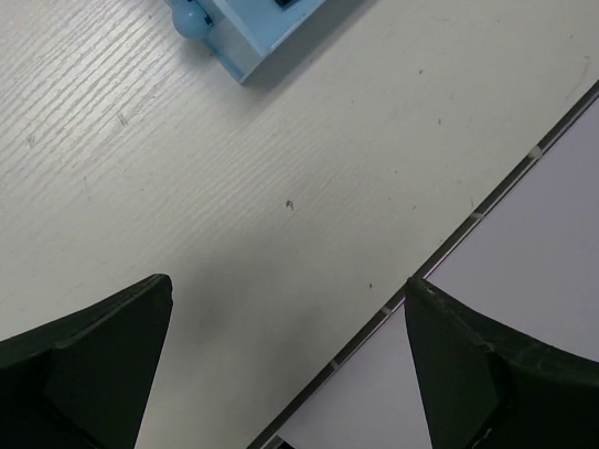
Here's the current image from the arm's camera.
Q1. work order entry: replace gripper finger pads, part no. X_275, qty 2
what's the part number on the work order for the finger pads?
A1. the part number is X_275.

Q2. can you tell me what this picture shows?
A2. a pale wood-grain surface with a few dark specks and marks, part of a plastic-looking object at the top edge, a dark strip beside a pale lilac area on the right, and two gripper fingers at the bottom.

Q3. What's the distance to the spot at (163, 382) from the camera position?
A3. about 10.7 inches

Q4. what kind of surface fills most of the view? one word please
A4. tabletop

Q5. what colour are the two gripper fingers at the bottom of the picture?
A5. black

